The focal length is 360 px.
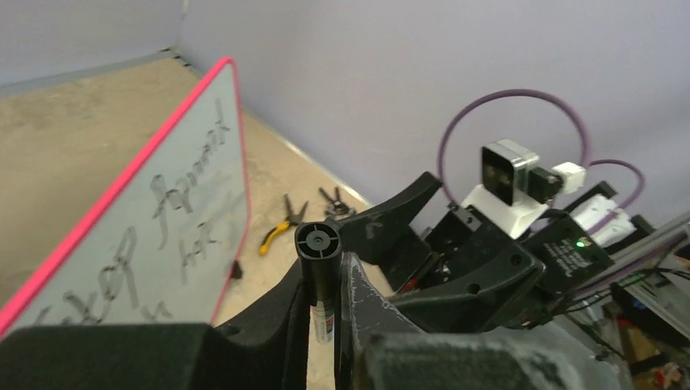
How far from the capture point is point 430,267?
299 millimetres

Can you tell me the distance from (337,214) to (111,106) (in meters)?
0.45

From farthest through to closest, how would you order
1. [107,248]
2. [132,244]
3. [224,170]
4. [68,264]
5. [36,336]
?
1. [224,170]
2. [132,244]
3. [107,248]
4. [68,264]
5. [36,336]

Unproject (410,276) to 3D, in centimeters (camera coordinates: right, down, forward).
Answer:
(5.6, 6.9, 30.1)

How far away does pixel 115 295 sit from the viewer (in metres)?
0.24

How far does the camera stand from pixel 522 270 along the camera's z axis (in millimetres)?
217

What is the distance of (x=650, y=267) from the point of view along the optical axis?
63.3cm

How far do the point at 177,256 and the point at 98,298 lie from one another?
0.345 ft

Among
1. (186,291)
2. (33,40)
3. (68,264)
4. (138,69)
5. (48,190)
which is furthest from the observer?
(138,69)

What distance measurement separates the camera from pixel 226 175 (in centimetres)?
43.1

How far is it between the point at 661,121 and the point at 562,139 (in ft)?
0.44

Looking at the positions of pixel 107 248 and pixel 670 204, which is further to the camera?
pixel 670 204

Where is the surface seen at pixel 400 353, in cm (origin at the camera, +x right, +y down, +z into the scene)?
(0.5, 1.5, 3.3)

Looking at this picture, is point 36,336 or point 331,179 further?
point 331,179

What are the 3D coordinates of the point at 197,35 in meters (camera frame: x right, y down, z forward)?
(-0.341, -0.370, 0.828)

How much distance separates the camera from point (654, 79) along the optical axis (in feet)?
1.71

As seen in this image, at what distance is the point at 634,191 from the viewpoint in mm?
608

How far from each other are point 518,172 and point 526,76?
42.4 centimetres

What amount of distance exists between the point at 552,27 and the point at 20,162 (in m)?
0.80

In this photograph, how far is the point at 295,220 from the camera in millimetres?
646

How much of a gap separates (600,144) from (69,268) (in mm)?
719

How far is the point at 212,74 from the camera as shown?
34.8 cm

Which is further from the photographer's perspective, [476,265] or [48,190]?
[48,190]
